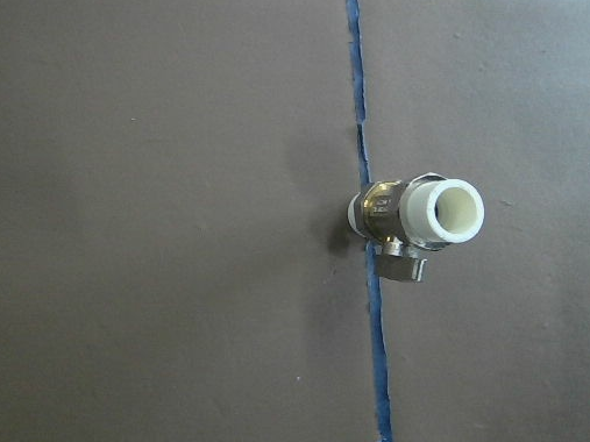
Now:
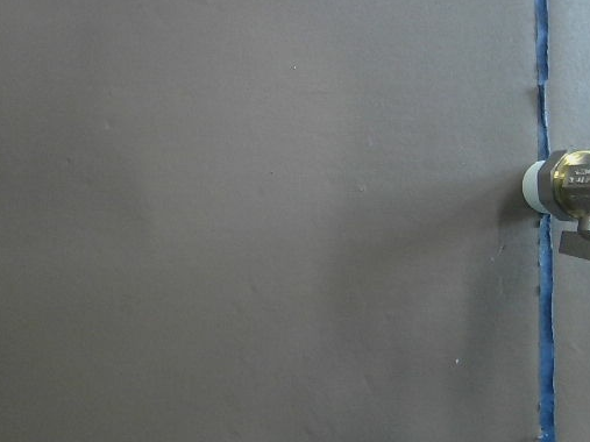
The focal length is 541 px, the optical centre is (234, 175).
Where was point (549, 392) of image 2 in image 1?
[385, 400]
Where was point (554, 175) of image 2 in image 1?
[364, 205]
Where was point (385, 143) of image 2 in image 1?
[222, 184]
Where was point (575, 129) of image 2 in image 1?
[392, 161]
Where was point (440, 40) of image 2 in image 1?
[267, 88]
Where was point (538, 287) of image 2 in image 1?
[368, 305]
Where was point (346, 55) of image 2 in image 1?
[181, 106]
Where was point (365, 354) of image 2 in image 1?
[212, 379]
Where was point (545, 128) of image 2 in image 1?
[365, 162]
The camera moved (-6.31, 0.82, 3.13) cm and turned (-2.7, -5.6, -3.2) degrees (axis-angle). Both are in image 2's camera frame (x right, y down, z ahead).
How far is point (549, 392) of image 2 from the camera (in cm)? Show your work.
Match in image 1: (385, 400)
Lens distortion: small
Without the rotation = (385, 400) rotated by (2.7, 5.6, 3.2) degrees = (428, 387)
Disparity in x = 428 - 549 = -121 px
Pixels from centre = 428 - 234 = 194 px
Depth = (focal length · move right - pixels from centre · move ahead) / disparity = (541 · (-6.31) - 194 · 3.13) / (-121) = (-3413.71 - 607.22) / (-121) = -4020.93 / (-121) = 33.2 cm
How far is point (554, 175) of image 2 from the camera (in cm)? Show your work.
Match in image 1: (364, 205)
Lens distortion: small
Without the rotation = (364, 205) rotated by (2.7, 5.6, 3.2) degrees = (420, 189)
Disparity in x = 420 - 554 = -134 px
Pixels from centre = 420 - 234 = 186 px
Depth = (focal length · move right - pixels from centre · move ahead) / disparity = (541 · (-6.31) - 186 · 3.13) / (-134) = (-3413.71 - 582.18) / (-134) = -3995.89 / (-134) = 29.8 cm
